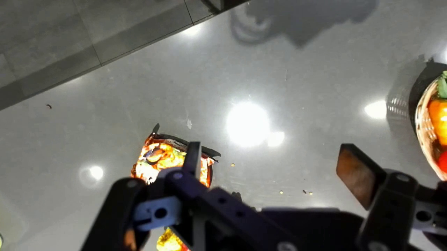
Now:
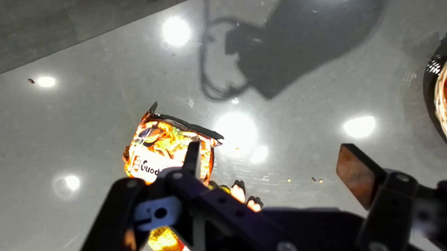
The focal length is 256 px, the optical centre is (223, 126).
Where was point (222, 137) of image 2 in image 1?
[219, 154]
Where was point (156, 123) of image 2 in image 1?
[158, 145]
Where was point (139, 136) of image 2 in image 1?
[143, 156]
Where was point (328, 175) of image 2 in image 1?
[318, 188]
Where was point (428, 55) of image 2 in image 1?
[413, 77]
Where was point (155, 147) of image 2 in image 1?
[159, 165]
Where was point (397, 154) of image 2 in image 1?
hidden
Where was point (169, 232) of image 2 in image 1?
[173, 237]
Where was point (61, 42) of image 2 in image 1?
[76, 44]
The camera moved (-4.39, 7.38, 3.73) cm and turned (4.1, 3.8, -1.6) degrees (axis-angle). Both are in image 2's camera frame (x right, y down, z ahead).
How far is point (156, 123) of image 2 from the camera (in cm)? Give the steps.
Match in image 1: (158, 145)
Lens distortion: small
Without the rotation = (158, 145) rotated by (-4.1, -3.8, 1.6) degrees = (138, 162)
Parallax in y = 162 - 123 = 39 px
Pixels from centre = 162 - 126 = 36 px
Depth = (focal length * move down - pixels from centre * move ahead) / parallax = (256 * 7.38 - 36 * 3.73) / 39 = (1889.28 - 134.28) / 39 = 1755 / 39 = 45.0 cm
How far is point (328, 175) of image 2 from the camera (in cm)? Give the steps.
Match in image 1: (318, 188)
Lens distortion: small
Without the rotation = (318, 188) rotated by (-4.1, -3.8, 1.6) degrees = (299, 209)
Parallax in y = 209 - 175 = 34 px
Pixels from centre = 209 - 126 = 83 px
Depth = (focal length * move down - pixels from centre * move ahead) / parallax = (256 * 7.38 - 83 * 3.73) / 34 = (1889.28 - 309.59) / 34 = 1579.69 / 34 = 46.5 cm
